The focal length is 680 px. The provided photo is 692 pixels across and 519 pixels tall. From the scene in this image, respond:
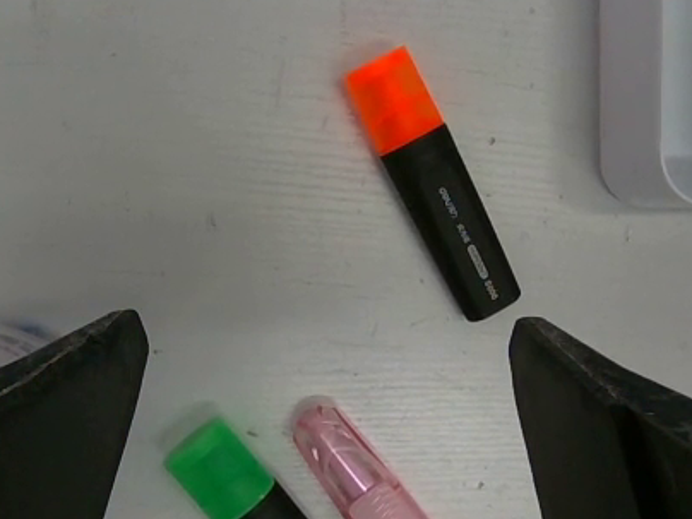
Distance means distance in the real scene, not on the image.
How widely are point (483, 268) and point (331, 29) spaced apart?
10.5 cm

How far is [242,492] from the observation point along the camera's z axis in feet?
0.79

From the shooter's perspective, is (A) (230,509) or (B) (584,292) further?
(B) (584,292)

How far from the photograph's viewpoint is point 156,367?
0.813ft

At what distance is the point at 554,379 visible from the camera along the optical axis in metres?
0.12

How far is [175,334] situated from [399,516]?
10.8cm

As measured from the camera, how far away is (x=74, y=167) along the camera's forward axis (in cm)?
23.9

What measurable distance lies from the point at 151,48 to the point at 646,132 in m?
0.18

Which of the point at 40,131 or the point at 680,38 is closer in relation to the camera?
the point at 40,131

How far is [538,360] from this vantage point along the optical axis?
12.7 cm

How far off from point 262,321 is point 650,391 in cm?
17.2

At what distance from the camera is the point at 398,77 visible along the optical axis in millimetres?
239

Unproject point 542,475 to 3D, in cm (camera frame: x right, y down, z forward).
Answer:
(3.7, 4.0, 12.5)

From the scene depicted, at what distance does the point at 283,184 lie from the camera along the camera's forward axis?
25.1 cm

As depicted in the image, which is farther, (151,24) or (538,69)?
(538,69)

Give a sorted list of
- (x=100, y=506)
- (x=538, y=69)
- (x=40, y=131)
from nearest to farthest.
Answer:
(x=100, y=506)
(x=40, y=131)
(x=538, y=69)

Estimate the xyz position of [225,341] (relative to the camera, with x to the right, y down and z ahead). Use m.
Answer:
(-0.045, 0.031, 0.251)

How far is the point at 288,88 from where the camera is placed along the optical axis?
24.9 cm

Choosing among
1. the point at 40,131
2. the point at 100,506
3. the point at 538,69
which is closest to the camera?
the point at 100,506

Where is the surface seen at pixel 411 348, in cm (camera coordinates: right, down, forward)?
(2.6, 3.5, 26.2)

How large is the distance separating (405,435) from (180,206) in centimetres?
12.3

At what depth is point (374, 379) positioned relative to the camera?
0.854 feet
